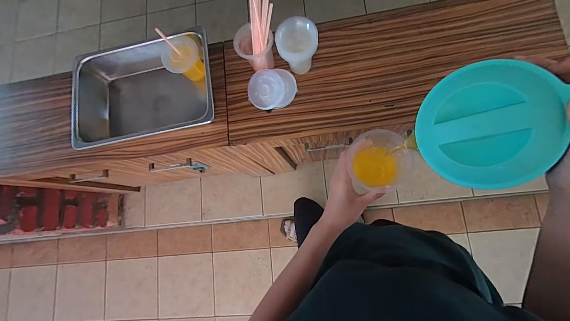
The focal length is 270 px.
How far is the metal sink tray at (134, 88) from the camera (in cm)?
70.4
